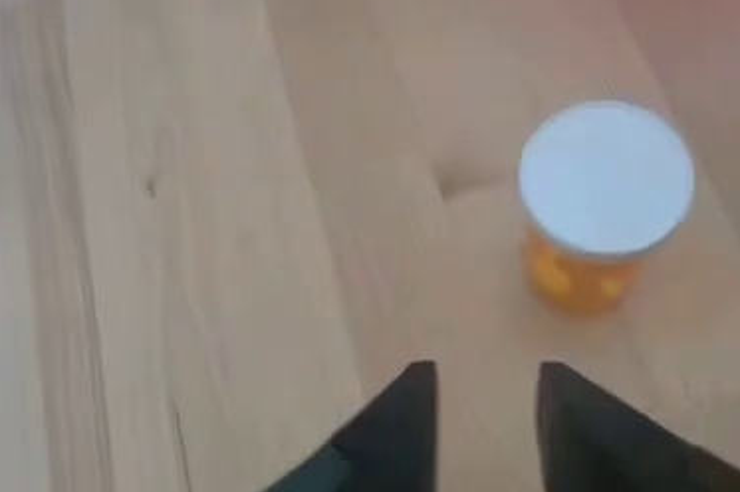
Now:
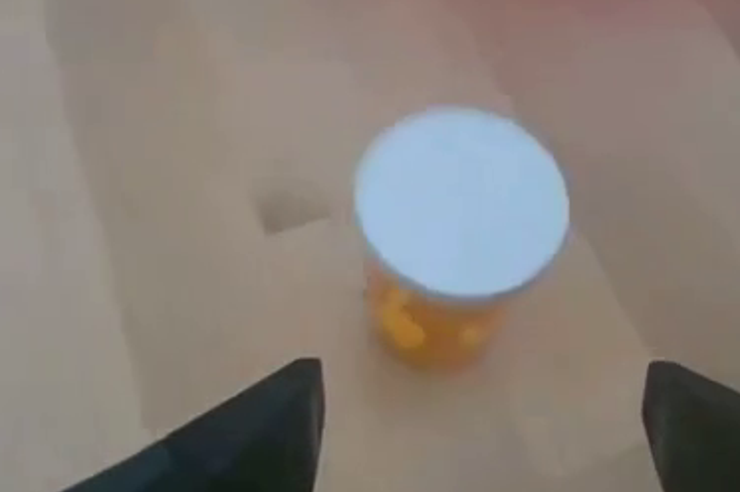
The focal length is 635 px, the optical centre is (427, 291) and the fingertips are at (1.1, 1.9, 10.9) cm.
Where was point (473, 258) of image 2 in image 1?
[609, 222]
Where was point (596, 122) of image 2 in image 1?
[739, 94]
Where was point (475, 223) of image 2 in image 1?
[613, 196]
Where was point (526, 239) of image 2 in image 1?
[654, 208]
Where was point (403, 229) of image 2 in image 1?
[556, 200]
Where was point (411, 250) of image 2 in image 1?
[562, 218]
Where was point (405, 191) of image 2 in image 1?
[559, 171]
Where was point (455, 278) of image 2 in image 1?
[595, 238]
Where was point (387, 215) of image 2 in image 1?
[543, 189]
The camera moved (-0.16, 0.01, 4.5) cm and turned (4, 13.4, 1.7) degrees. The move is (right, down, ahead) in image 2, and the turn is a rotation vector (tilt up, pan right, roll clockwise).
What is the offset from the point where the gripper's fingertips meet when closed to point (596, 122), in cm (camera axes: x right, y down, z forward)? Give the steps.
Match in image 1: (739, 94)
Lens distortion: small, but the shift is too small to rely on once the turn is undone
Estimated depth ≈ 22.8 cm
Right of the camera = (x - centre x) × depth / focal length = (596 - 427) × 22.8 / 635 = 6.1 cm
Down from the camera = (y - centre y) × depth / focal length = (122 - 291) × 22.8 / 635 = -6.1 cm
From the fingertips = (right, down, depth) - fingertips = (6.1, -6.1, 22.8) - (1.1, 1.9, 10.9) = (5.0, -8.0, 11.9) cm
Would closing now pinch that exact spot? no
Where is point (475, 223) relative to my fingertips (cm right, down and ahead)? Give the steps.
Match in image 1: (613, 196)
Lens distortion: small
Corrected for the turn = (613, 196) rotated by (-4, -13.4, -1.7) degrees = (457, 241)
Parallax in x = 457 - 475 = -18 px
Pixels from centre = 457 - 427 = 30 px
Depth = (focal length × move right - pixels from centre × move ahead) / parallax = (635 × (-0.16) - 30 × 4.5) / (-18) = (-101.6 - 135) / (-18) = -236.6 / (-18) = 13.1 cm
Right of the camera = (x - centre x) × depth / focal length = (475 - 427) × 13.1 / 635 = 1.0 cm
Down from the camera = (y - centre y) × depth / focal length = (223 - 291) × 13.1 / 635 = -1.4 cm
From the fingertips = (right, down, depth) - fingertips = (1.0, -1.4, 13.1) - (1.1, 1.9, 10.9) = (-0.1, -3.3, 2.2) cm
Would closing now pinch that exact spot? no
